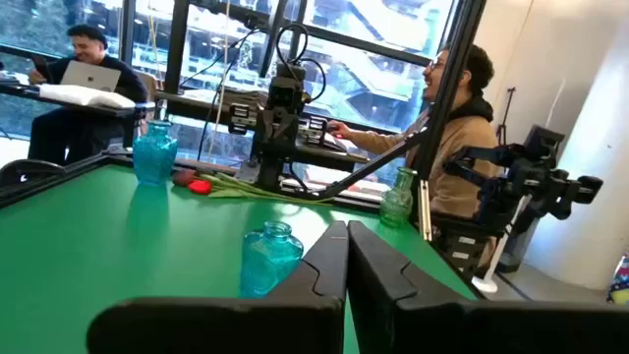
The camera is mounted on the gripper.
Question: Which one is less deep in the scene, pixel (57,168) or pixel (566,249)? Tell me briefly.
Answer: pixel (57,168)

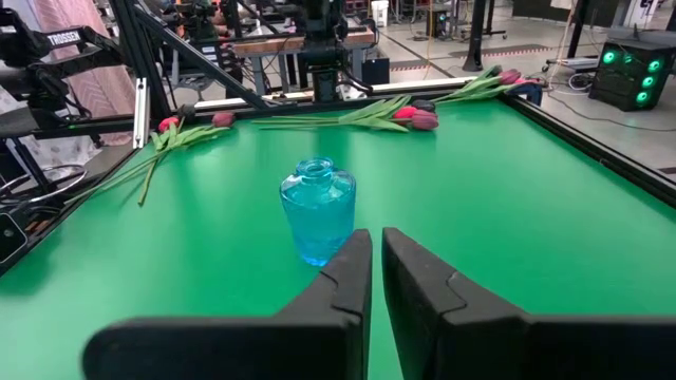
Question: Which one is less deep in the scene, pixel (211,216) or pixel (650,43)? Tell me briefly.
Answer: pixel (211,216)

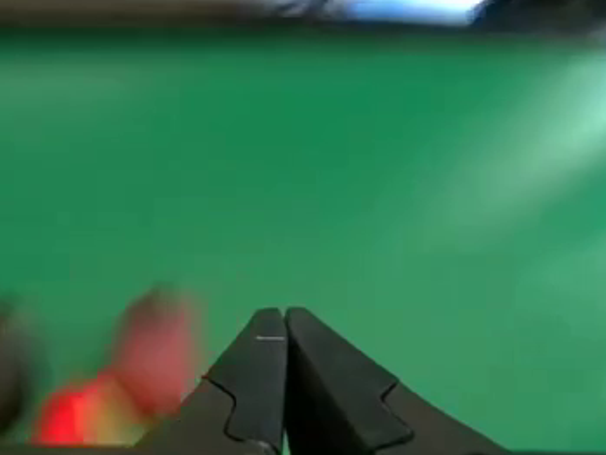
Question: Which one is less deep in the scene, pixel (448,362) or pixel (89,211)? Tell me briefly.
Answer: pixel (89,211)

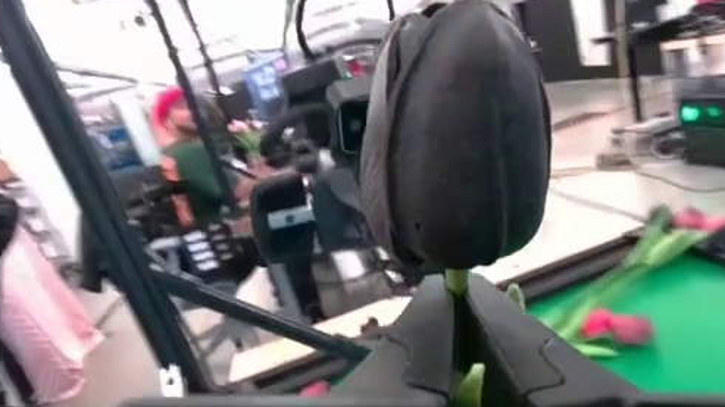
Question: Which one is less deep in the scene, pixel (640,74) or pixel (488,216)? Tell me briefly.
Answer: pixel (488,216)

